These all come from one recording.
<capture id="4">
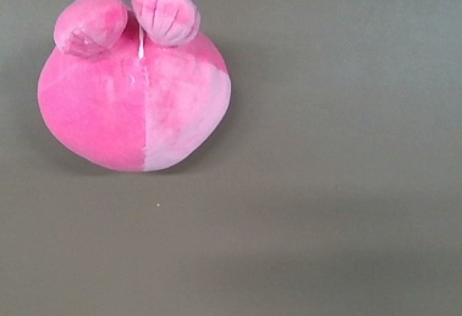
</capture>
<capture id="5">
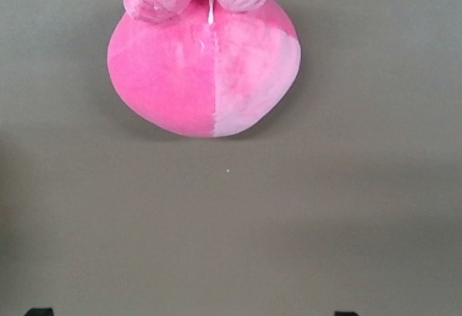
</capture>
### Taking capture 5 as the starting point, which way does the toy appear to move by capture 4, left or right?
left

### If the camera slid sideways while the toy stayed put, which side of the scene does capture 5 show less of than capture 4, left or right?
right

